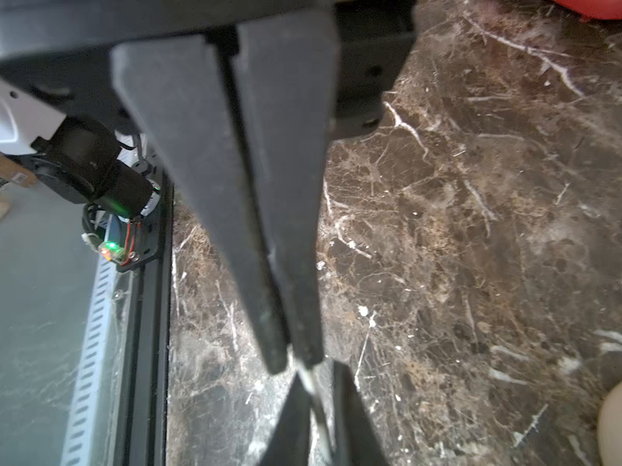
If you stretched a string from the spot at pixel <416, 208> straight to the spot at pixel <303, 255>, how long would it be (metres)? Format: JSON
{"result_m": 0.228}

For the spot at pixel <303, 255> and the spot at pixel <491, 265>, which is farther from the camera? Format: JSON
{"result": "spot at pixel <491, 265>"}

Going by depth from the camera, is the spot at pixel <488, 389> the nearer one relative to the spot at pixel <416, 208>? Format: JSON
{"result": true}

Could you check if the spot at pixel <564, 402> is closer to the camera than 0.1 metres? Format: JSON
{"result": false}

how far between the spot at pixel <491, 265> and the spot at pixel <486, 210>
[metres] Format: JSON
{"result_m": 0.051}

